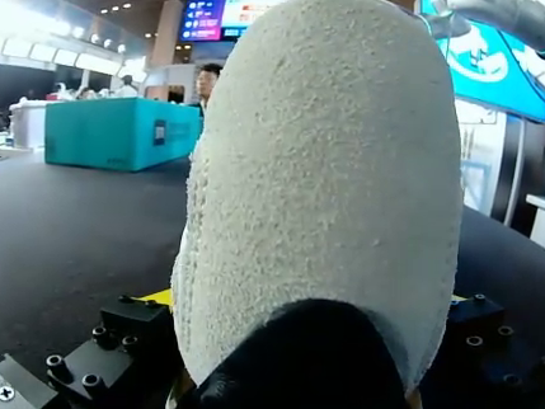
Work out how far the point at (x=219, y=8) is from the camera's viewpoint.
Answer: 577.9 centimetres
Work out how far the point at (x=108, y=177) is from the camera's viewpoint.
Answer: 40.7 centimetres
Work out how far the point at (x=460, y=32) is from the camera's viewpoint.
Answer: 52.7 centimetres
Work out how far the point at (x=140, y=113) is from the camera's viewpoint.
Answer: 44.3 centimetres
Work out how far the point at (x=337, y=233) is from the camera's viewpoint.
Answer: 4.6 centimetres
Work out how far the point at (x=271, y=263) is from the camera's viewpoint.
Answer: 4.8 centimetres
